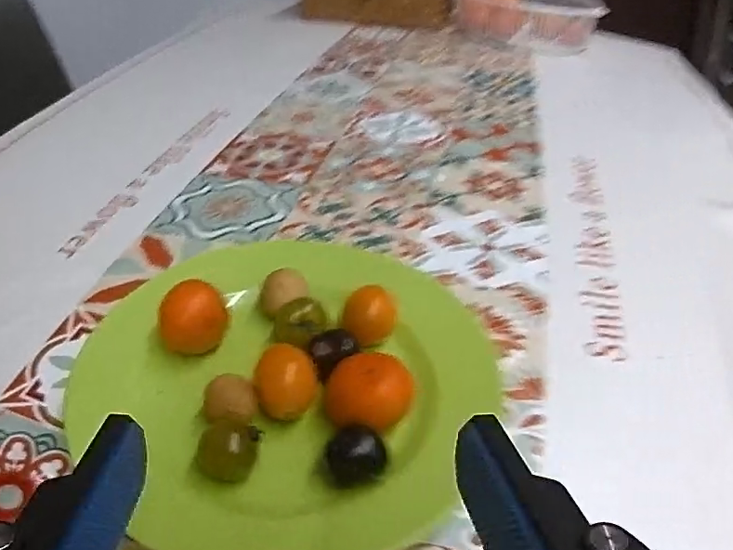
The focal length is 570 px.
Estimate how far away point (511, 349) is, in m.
0.310
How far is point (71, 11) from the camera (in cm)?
123.9
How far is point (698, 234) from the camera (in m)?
0.395
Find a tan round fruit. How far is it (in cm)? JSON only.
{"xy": [228, 397], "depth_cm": 25.6}
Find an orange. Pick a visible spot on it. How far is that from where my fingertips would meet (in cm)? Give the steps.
Where the fingertips would meet: at (306, 425), depth ≈ 12.9 cm
Orange: at (367, 388), depth ≈ 24.9 cm
Forward = object depth - fingertip depth = 24.9 - 12.9 = 12.0 cm
Right of the fingertips ≈ 2.8 cm
Down from the fingertips ≈ 1.7 cm
Distance = √(forward² + right² + down²) = √(12.0² + 2.8² + 1.7²) = 12.4 cm
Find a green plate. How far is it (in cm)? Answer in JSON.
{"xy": [280, 527], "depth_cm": 21.9}
